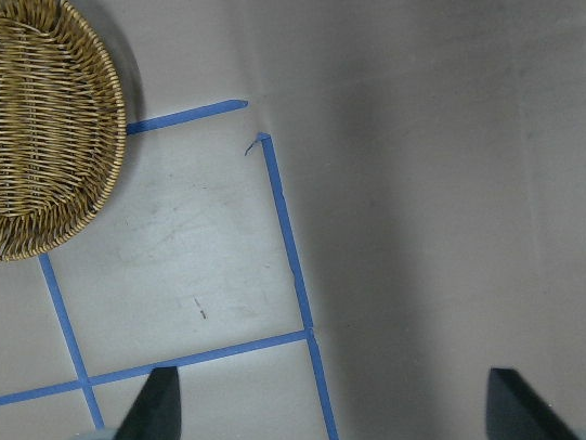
**Where along the depth axis is the surface at (454, 224), counting from the camera?
A: 0.323 m
B: 0.488 m**
B: 0.488 m

**So how far away from us is the surface at (356, 173) in this picture?
A: 0.256 m
B: 0.474 m**
B: 0.474 m

**Estimate the distance from the camera to the surface at (60, 41).
A: 0.433 m
B: 0.213 m
C: 0.105 m
D: 0.877 m**
A: 0.433 m

**At what distance from the camera does the surface at (363, 28) appear?
A: 0.861 m
B: 0.450 m**
B: 0.450 m

**Work out how far the surface at (288, 88) is from the camera's viewpoint.
A: 0.221 m
B: 0.457 m**
B: 0.457 m

